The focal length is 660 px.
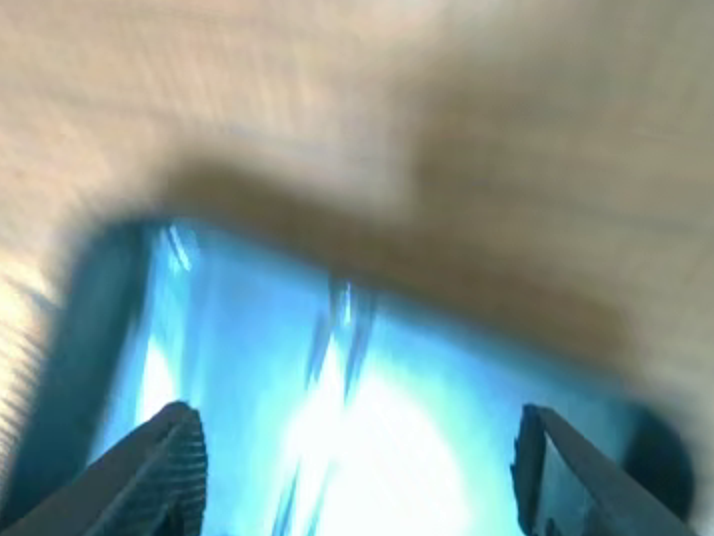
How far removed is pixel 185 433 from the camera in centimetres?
9.4

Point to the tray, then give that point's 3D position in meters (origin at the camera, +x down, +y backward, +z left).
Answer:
(103,339), at (0.024, -0.222, 0.086)

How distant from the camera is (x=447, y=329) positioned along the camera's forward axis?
213 mm

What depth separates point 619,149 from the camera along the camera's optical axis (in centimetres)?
20.4

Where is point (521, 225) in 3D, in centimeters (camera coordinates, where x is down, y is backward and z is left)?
(-1.4, -20.9, -5.2)

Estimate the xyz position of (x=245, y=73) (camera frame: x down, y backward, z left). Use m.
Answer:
(-0.067, -0.221, 0.038)

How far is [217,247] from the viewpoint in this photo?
222 mm

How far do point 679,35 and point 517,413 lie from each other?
0.13 meters

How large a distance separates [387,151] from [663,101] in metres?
0.09

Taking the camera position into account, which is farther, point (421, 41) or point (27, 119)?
point (27, 119)

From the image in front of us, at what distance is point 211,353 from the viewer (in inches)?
8.84

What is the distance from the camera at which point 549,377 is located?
0.684 ft

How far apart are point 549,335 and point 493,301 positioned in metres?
0.02

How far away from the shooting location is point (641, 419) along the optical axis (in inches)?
8.12

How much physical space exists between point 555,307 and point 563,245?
0.02 meters

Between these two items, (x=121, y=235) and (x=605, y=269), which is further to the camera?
(x=121, y=235)

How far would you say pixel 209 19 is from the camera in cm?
22.3

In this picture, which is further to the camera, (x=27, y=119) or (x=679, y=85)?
(x=27, y=119)
